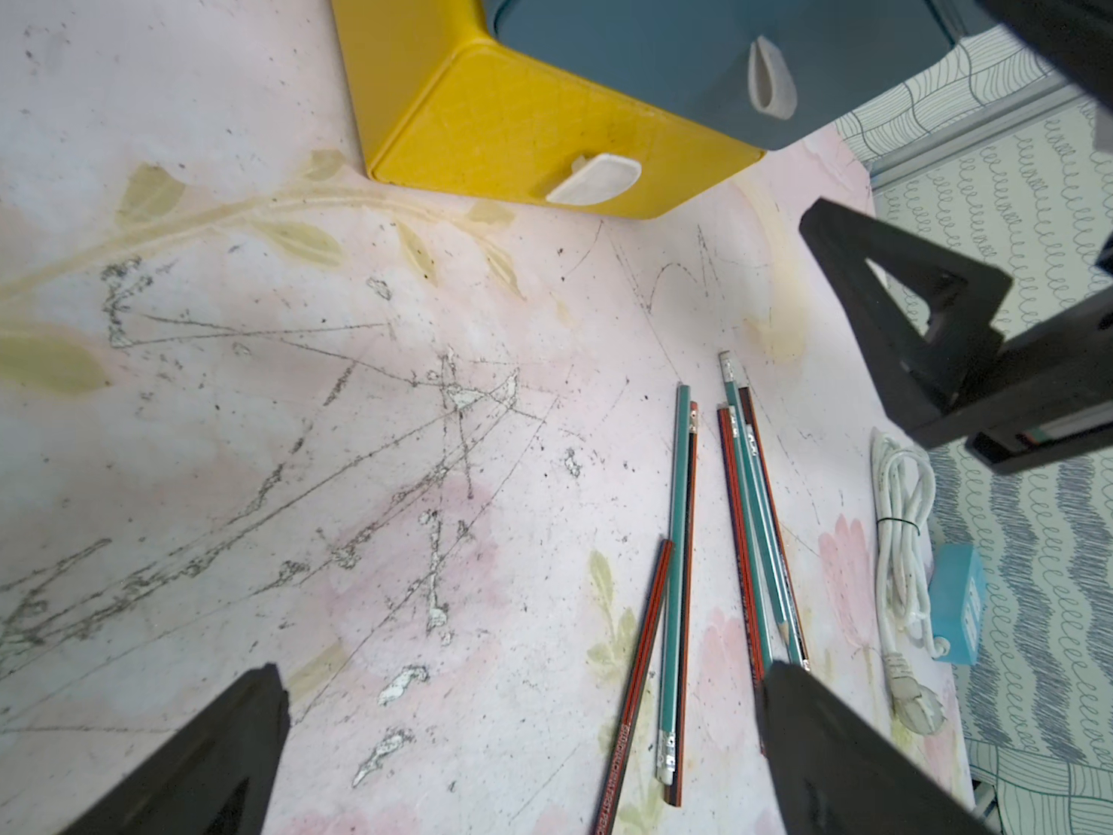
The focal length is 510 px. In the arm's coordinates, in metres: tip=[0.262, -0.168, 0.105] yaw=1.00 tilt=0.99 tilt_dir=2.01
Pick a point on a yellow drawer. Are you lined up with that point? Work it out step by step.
Yellow drawer: pixel (475, 122)
Going straight down, the gripper lands at: (349, 653)
Offset right in the image ≈ 0.005 m
Offset up in the image ≈ 0.157 m
Image right, in the arm's axes = (cos(yaw), sin(yaw)) = (cos(1.00), sin(1.00)) = (0.540, 0.841)
Image up, in the arm's axes = (-sin(yaw), cos(yaw)) = (-0.841, 0.540)
Move = offset right · image right + offset up · image up = 0.005 · (0.540, 0.841) + 0.157 · (-0.841, 0.540) = (-0.129, 0.089) m
Goal = tip + move = (0.262, -0.168) + (-0.129, 0.089) = (0.133, -0.079) m
Length of the move = √((-0.129)² + 0.089²) = 0.157 m
Lined up (within 0.02 m)? 0.157 ≥ 0.02, so no
